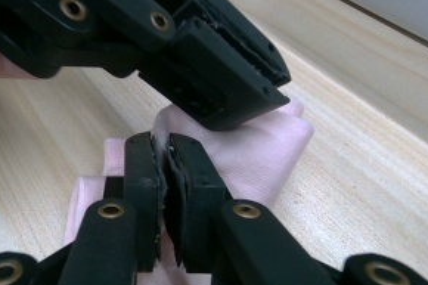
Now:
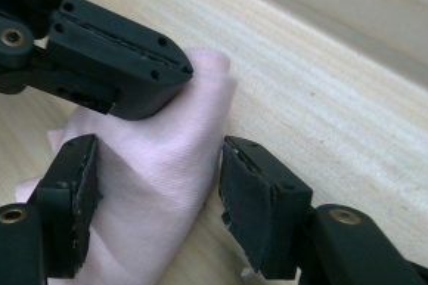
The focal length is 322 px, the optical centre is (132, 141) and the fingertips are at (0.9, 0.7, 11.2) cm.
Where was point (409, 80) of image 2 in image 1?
out of view
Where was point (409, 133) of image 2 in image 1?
out of view
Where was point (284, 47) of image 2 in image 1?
[320, 101]
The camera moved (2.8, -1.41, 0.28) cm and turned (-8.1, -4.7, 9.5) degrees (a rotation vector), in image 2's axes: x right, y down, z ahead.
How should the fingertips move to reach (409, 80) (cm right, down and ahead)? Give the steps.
Same point in image 1: out of view, so can't triangulate
Depth by eye ≈ 10.7 cm
Right of the camera = (x − centre x) × depth ÷ focal length = (409 − 132) × 10.7 ÷ 322 = 9.2 cm
Down from the camera = (y − centre y) × depth ÷ focal length = (80 − 141) × 10.7 ÷ 322 = -2.0 cm
From the fingertips = (right, down, depth) − fingertips = (9.2, -2.0, 10.7) − (0.9, 0.7, 11.2) = (8.3, -2.7, -0.5) cm
If I closed now, would that point be between the fingertips? no
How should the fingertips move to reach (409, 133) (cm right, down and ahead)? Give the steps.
Same point in image 1: out of view, so can't triangulate
Depth by eye ≈ 10.2 cm
Right of the camera = (x − centre x) × depth ÷ focal length = (409 − 132) × 10.2 ÷ 322 = 8.8 cm
Down from the camera = (y − centre y) × depth ÷ focal length = (133 − 141) × 10.2 ÷ 322 = -0.3 cm
From the fingertips = (right, down, depth) − fingertips = (8.8, -0.3, 10.2) − (0.9, 0.7, 11.2) = (7.9, -1.0, -1.0) cm
If I closed now, would that point be between the fingertips? no
